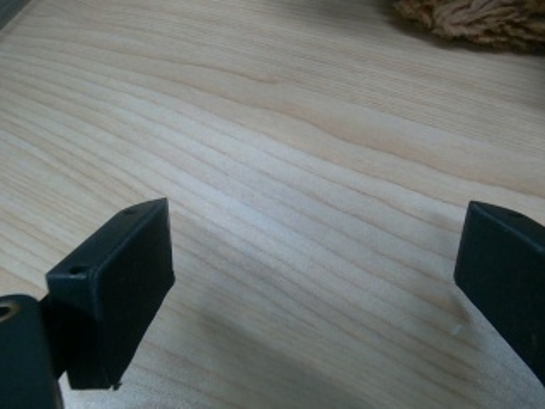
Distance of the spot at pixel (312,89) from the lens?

approximately 15.7cm

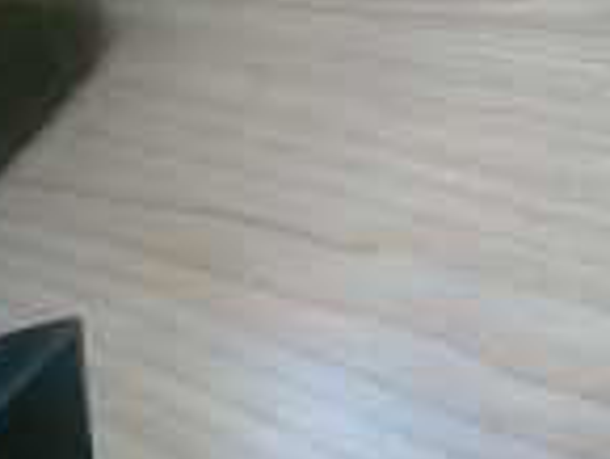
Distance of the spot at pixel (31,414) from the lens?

approximately 8.4cm

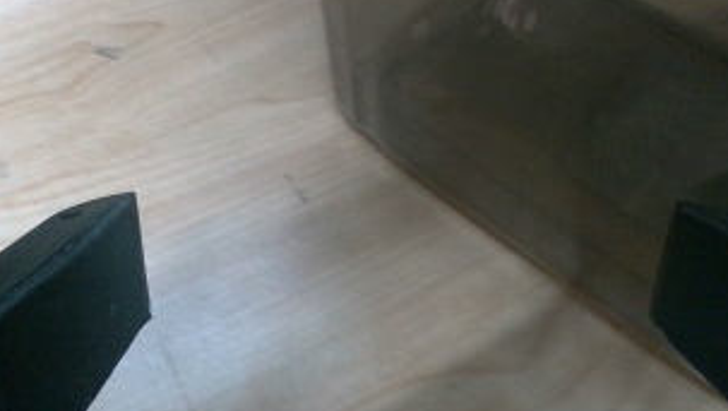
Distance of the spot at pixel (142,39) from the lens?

approximately 18.3cm

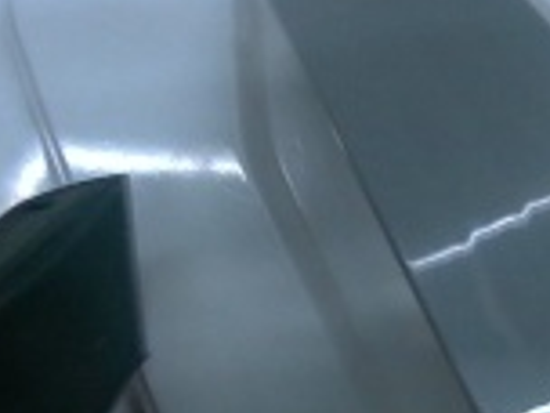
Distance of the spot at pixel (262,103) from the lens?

approximately 12.8cm

